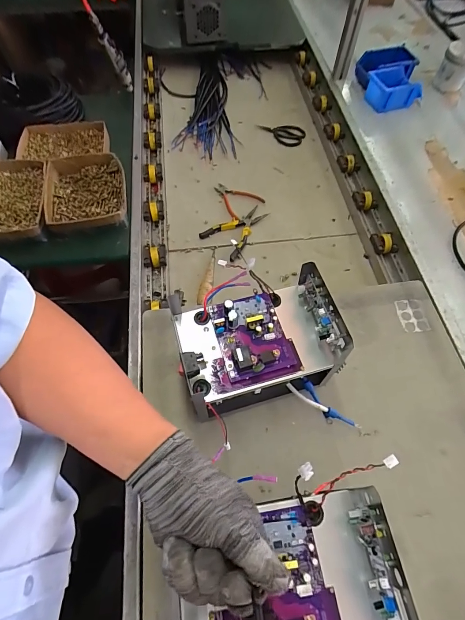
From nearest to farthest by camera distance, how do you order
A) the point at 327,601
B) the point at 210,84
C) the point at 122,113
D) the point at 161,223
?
the point at 327,601, the point at 161,223, the point at 122,113, the point at 210,84

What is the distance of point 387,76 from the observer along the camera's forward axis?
1085 mm

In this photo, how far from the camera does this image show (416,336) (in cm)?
66.6

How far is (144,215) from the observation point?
0.83 meters

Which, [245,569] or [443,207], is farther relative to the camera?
[443,207]

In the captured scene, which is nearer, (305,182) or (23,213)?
(23,213)

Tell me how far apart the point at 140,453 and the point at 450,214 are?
36.06 inches

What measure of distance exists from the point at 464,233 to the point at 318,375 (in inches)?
21.99

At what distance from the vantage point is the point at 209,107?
1.22 m

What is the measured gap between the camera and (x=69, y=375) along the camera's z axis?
0.29 meters

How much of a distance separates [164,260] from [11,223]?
1.087 ft

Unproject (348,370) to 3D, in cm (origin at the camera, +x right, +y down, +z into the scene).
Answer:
(21.8, 11.3, 63.1)

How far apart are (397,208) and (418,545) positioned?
0.72 metres

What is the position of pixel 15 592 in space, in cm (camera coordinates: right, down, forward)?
(-15.7, 20.4, 24.2)

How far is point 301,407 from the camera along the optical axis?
584 mm

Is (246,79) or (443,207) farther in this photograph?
(246,79)

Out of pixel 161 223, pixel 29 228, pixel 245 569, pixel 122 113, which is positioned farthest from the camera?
pixel 122 113

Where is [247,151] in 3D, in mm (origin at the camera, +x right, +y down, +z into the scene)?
(50, -524, 1104)

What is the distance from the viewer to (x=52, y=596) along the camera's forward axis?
0.941 ft

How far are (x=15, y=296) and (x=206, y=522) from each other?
9.80 inches

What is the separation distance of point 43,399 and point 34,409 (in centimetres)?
1.5

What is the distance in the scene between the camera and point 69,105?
0.92 meters

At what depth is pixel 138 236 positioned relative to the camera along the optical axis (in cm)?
79.0
